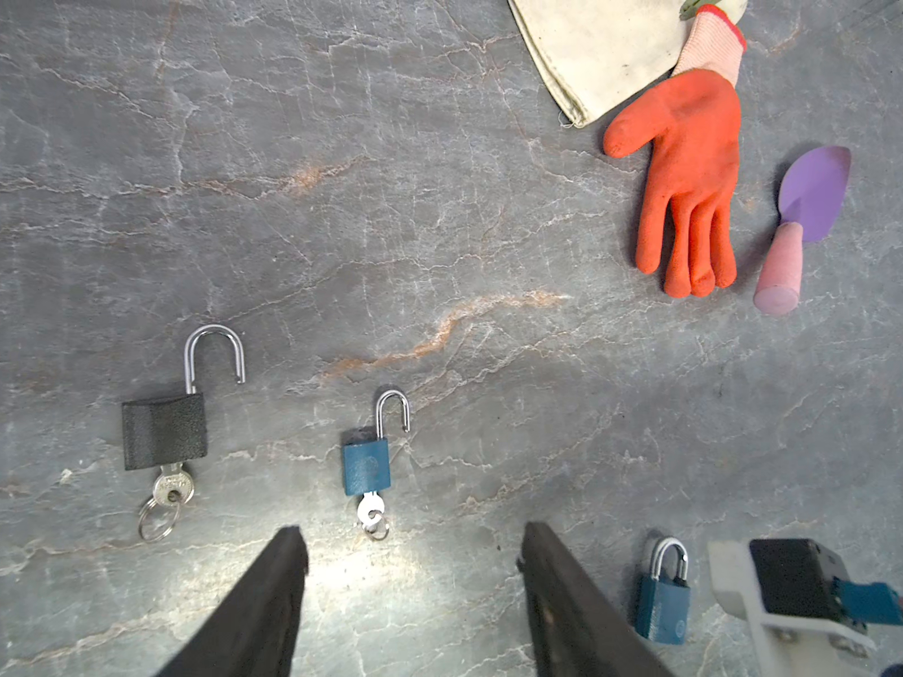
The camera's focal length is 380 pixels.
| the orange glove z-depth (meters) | 0.288 |
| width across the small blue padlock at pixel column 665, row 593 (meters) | 0.035 |
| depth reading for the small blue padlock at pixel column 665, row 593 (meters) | 0.257 |
